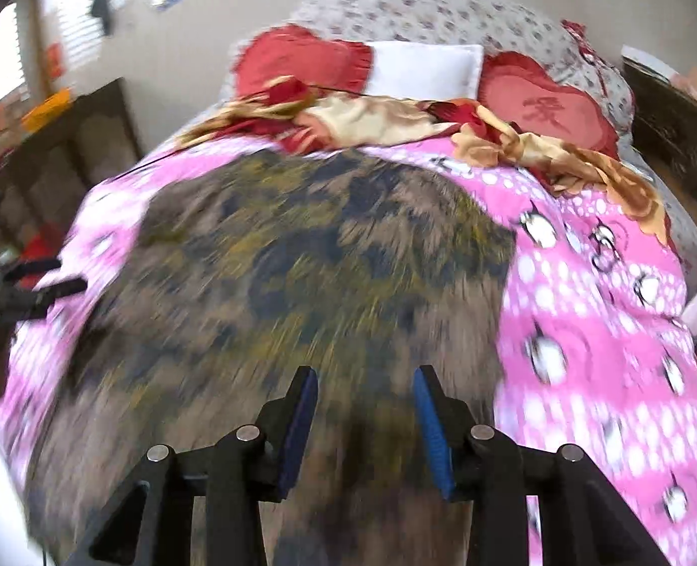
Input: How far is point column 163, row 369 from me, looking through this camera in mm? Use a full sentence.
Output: The estimated depth of point column 163, row 369 from the camera is 238 millimetres.
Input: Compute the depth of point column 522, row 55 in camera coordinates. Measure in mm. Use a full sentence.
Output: From where the picture was taken, point column 522, row 55 is about 582 millimetres away.
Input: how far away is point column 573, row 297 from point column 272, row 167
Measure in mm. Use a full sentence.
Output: The direct distance between point column 272, row 167 and point column 573, row 297 works out to 337 millimetres.
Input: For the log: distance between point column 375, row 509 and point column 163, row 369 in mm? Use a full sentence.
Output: The actual distance between point column 375, row 509 and point column 163, row 369 is close to 213 millimetres.
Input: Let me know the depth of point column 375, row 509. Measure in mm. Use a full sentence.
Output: As far as I can tell, point column 375, row 509 is 160 millimetres from the camera.
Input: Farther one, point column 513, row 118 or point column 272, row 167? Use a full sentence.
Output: In terms of distance to the camera, between point column 513, row 118 and point column 272, row 167 the larger belongs to point column 513, row 118.
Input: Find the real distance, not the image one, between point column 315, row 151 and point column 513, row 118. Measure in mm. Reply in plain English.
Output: Straight-line distance, point column 315, row 151 to point column 513, row 118: 560 millimetres.
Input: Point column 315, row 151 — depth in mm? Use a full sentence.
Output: Looking through the camera, point column 315, row 151 is about 375 millimetres away.
